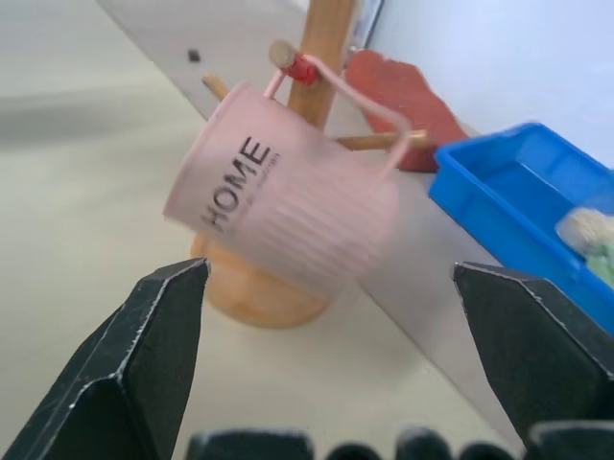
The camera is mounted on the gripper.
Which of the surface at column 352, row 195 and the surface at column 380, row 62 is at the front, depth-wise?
That's the surface at column 352, row 195.
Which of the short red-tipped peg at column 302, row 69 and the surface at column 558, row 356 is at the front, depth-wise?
That's the surface at column 558, row 356.
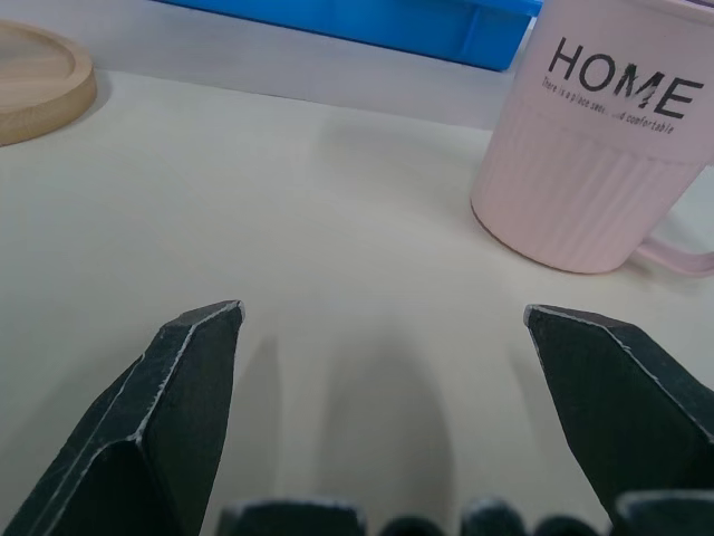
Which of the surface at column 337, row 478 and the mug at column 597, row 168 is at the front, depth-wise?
That's the surface at column 337, row 478.
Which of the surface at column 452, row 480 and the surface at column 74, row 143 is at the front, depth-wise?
That's the surface at column 452, row 480.
